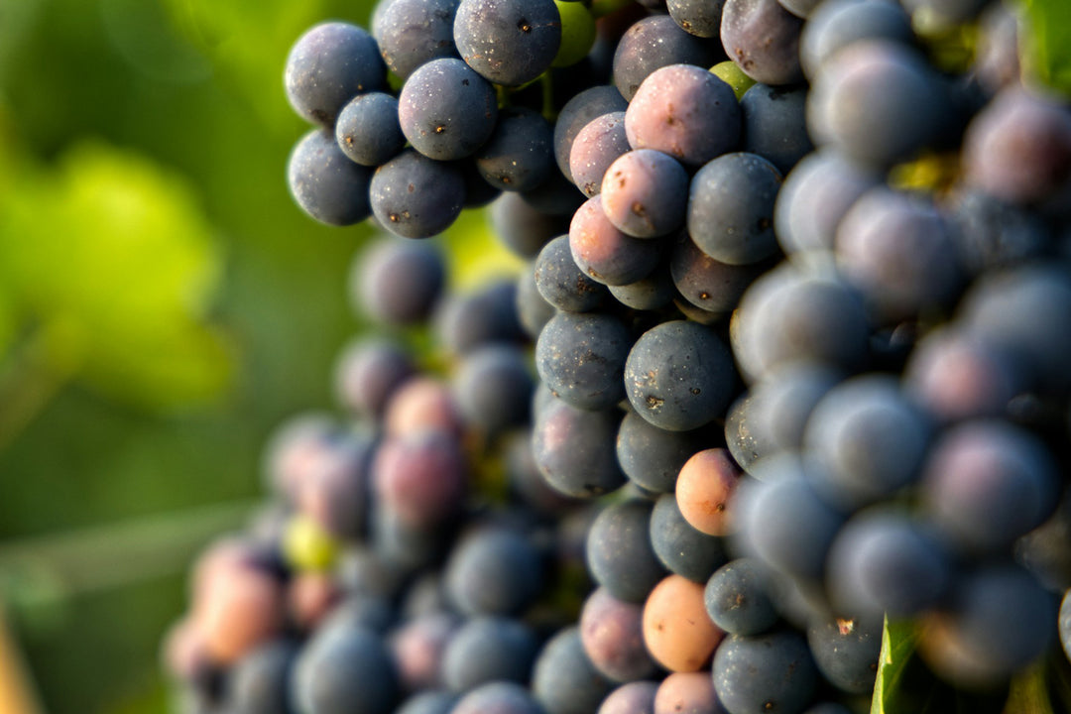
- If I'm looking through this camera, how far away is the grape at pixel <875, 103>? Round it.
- About 15 centimeters
